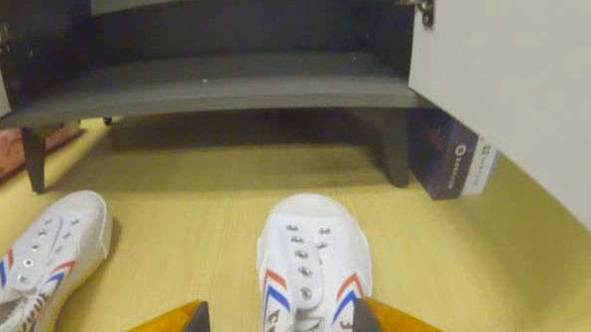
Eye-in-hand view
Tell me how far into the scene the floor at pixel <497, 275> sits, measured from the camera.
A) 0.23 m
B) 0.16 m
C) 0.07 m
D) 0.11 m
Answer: A)
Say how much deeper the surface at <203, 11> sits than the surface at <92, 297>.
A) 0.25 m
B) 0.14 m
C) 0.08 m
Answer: A)
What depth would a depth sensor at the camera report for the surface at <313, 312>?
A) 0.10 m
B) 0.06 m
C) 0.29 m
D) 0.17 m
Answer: D)
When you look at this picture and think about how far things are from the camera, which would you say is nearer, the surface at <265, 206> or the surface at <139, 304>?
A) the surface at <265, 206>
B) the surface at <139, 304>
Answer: B)
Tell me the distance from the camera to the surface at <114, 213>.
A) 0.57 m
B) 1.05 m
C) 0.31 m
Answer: C)
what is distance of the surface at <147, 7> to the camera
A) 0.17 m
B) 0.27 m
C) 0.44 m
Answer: C)
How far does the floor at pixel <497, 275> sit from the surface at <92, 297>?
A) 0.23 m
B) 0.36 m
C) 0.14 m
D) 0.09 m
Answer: B)
